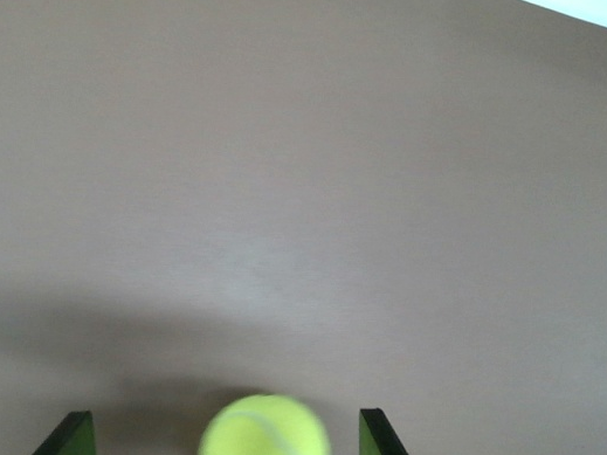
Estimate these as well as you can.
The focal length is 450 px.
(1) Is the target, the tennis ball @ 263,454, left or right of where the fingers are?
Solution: Right.
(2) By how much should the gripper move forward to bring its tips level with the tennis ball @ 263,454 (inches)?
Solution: Approximately 2 inches.
